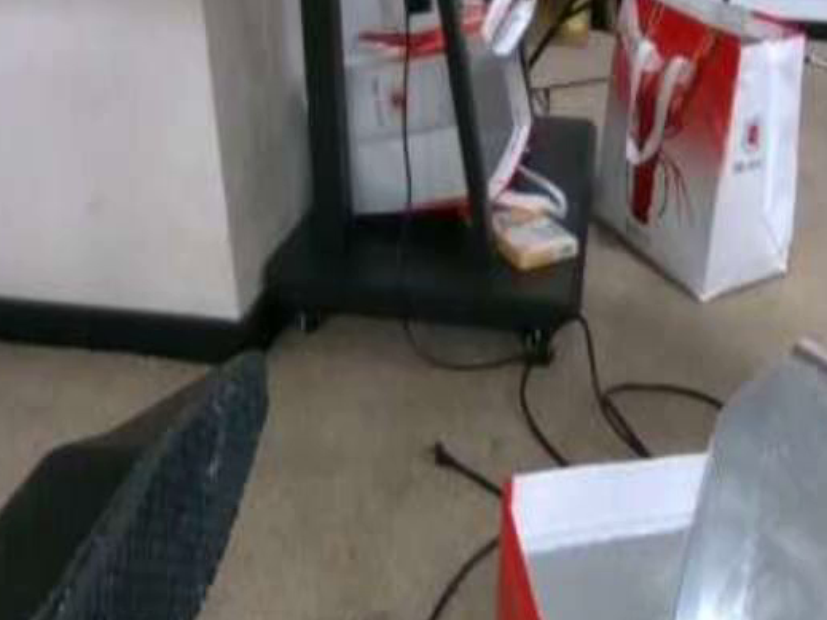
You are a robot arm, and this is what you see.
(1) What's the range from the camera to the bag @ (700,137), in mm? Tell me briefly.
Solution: The camera sees the bag @ (700,137) at a depth of 1080 mm.
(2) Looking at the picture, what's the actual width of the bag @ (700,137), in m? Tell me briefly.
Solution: The width of the bag @ (700,137) is 0.294 m.
